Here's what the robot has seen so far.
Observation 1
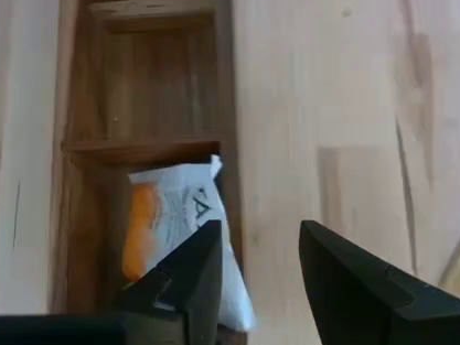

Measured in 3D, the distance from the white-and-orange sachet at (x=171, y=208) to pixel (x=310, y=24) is 13.7 cm.
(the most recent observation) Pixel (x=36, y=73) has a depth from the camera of 21.2 cm.
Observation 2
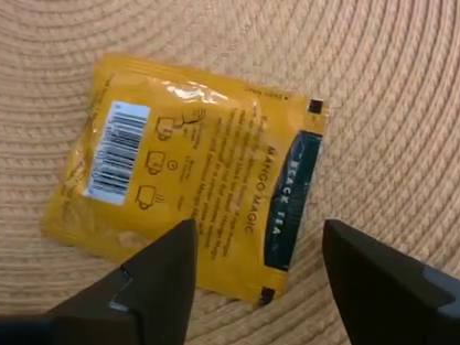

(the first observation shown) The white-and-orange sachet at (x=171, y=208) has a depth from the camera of 14.1 cm.
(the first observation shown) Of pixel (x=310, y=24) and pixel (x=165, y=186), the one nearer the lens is pixel (x=165, y=186).
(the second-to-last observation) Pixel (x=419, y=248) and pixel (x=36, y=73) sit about 23.4 cm from each other.
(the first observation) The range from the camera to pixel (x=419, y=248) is 17.9 cm.
